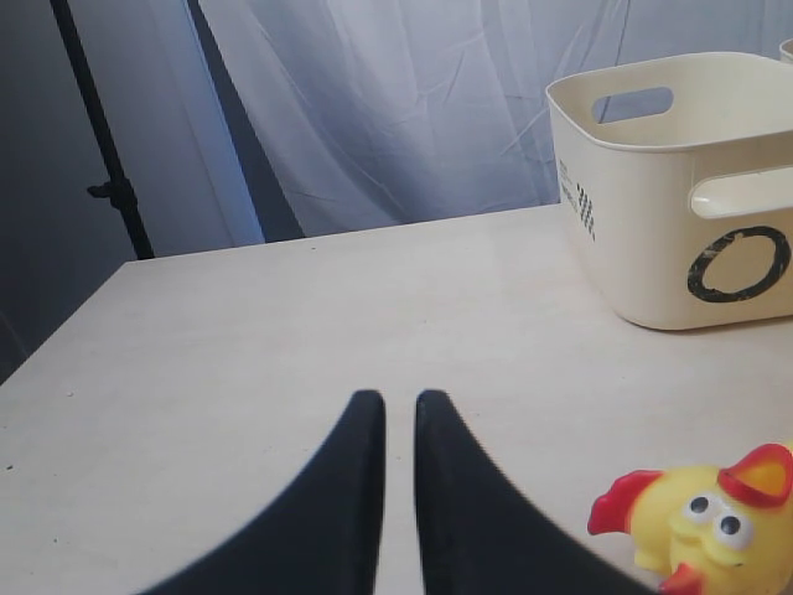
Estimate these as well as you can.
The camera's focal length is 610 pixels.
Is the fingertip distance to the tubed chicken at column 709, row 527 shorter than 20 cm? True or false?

true

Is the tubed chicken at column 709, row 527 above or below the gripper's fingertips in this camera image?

below

